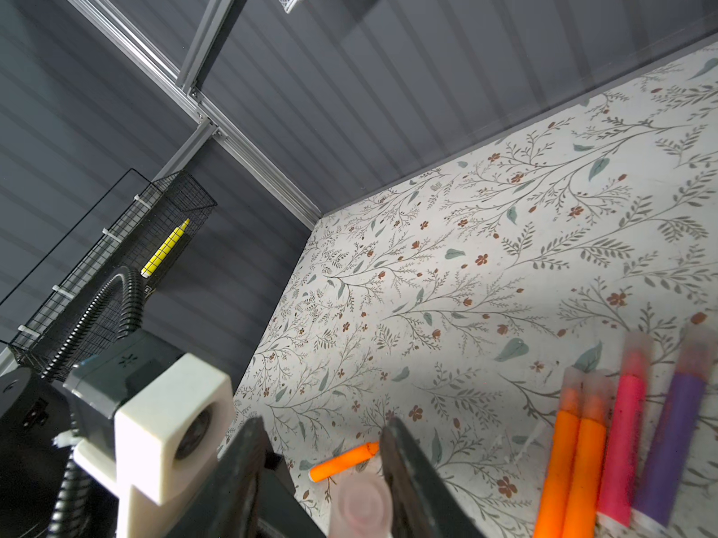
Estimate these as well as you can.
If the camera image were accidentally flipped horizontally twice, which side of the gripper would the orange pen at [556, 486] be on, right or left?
Right
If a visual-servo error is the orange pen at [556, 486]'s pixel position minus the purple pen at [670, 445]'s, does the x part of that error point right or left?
Left
